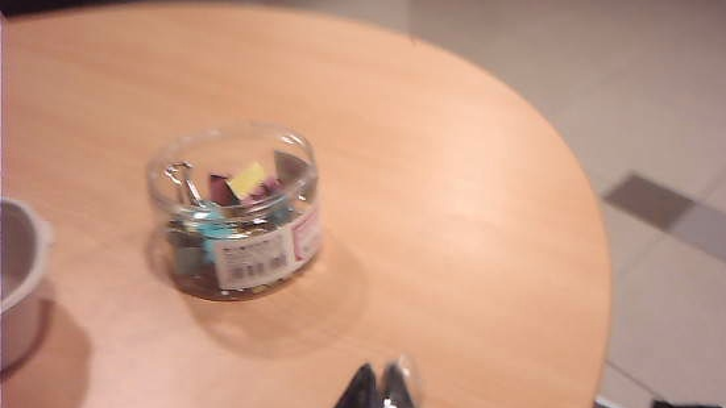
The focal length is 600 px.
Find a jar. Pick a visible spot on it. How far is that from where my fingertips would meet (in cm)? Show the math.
Where the fingertips would meet: at (373, 378), depth ≈ 9.6 cm
Jar: at (240, 212), depth ≈ 33.7 cm
Ahead = object depth - fingertip depth = 33.7 - 9.6 = 24.1 cm
Right of the fingertips ≈ -9.7 cm
Down from the fingertips ≈ 0.0 cm
Straight-line distance = √(ahead² + right² + down²) = √(24.1² + (-9.7)² + 0.0²) = 26.0 cm
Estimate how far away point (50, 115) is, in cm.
53.3
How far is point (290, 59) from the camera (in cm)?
65.1
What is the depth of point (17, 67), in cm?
60.9
